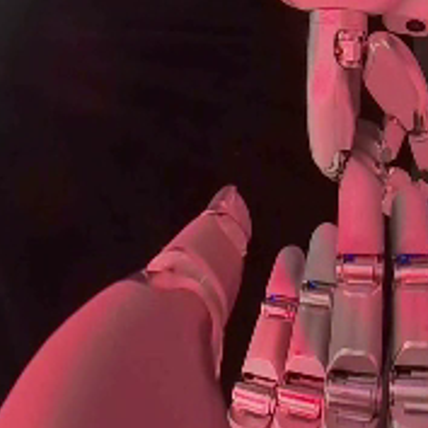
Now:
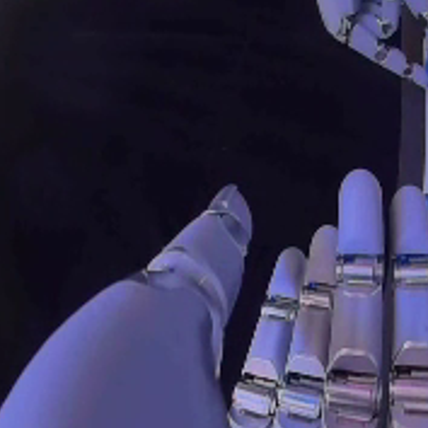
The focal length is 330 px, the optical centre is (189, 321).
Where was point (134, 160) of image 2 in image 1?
[146, 166]
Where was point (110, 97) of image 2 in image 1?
[122, 103]
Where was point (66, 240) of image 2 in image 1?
[78, 244]
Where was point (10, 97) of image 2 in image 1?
[23, 101]
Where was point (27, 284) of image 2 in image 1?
[39, 287]
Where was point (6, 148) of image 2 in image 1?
[18, 151]
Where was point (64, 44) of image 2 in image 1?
[76, 48]
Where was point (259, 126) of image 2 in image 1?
[271, 134]
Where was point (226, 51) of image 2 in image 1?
[238, 59]
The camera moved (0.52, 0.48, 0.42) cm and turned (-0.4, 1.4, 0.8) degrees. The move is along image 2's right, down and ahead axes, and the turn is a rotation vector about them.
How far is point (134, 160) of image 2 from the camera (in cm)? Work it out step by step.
Same point in image 1: (146, 166)
Lens distortion: too large to triangulate
Estimated depth ≈ 61.4 cm
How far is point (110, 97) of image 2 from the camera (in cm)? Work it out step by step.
Same point in image 1: (122, 103)
Lens distortion: too large to triangulate
Estimated depth ≈ 64.9 cm
